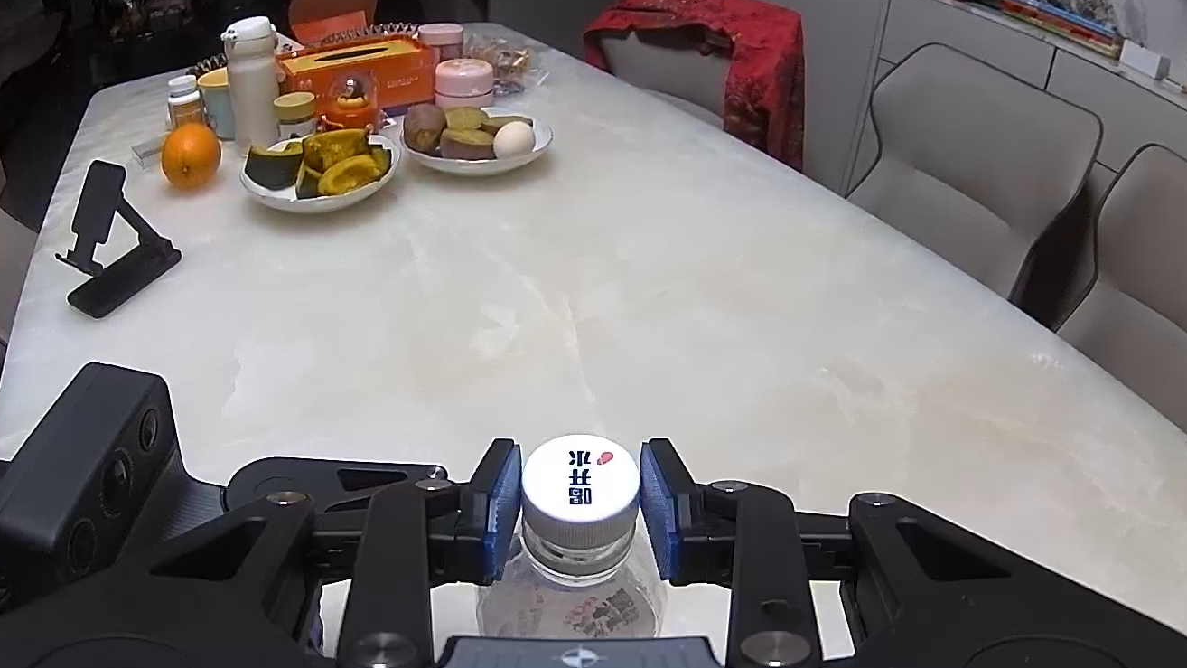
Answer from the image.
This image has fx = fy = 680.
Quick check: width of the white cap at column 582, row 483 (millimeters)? It's about 22 mm across.
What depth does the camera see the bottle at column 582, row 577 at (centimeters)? I'd estimate 13.3 cm.
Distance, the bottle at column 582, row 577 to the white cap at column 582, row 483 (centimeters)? That's roughly 2.3 cm.
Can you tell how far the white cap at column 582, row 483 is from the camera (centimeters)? Maybe 12.8 cm.
